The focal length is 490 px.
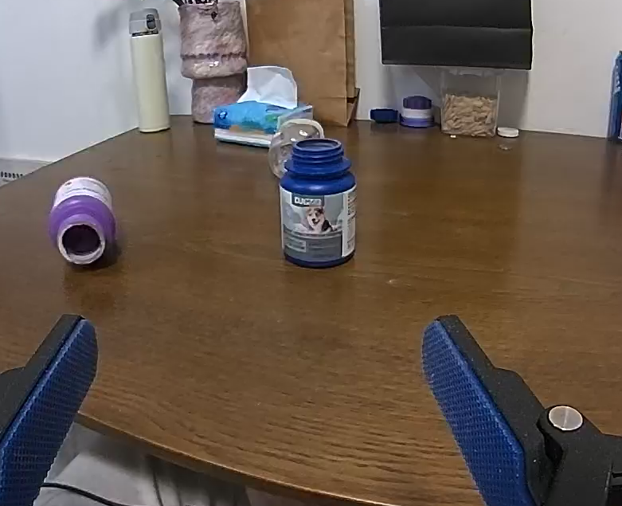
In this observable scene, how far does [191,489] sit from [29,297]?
0.216m

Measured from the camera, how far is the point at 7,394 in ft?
0.253

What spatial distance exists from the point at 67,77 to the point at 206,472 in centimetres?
118.4

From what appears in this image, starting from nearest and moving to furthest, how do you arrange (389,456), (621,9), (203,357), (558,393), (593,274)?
(389,456), (558,393), (203,357), (593,274), (621,9)

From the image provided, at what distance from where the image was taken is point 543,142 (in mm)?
752

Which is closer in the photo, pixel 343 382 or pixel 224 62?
pixel 343 382

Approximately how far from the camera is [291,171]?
391mm

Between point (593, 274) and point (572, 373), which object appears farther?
point (593, 274)

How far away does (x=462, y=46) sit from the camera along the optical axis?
27.19 inches

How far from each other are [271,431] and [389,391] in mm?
72

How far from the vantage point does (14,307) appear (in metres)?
0.346

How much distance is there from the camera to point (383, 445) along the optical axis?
0.793 ft

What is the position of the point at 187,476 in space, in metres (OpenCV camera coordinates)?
(-0.103, 0.201, 0.392)

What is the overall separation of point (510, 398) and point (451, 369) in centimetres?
2.0

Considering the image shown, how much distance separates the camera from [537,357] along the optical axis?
0.963 ft

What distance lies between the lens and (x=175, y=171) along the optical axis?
25.54 inches

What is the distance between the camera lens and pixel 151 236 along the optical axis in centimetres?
47.0

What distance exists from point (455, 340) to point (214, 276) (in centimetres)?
31.3

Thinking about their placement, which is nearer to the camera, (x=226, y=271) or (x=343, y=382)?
(x=343, y=382)

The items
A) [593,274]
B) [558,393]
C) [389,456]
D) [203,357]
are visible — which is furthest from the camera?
[593,274]

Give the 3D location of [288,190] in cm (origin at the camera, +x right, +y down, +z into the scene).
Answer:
(-1.8, -5.0, 38.9)

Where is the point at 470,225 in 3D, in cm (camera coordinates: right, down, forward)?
(16.1, -2.4, 47.6)

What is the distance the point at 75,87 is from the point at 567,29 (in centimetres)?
114.7
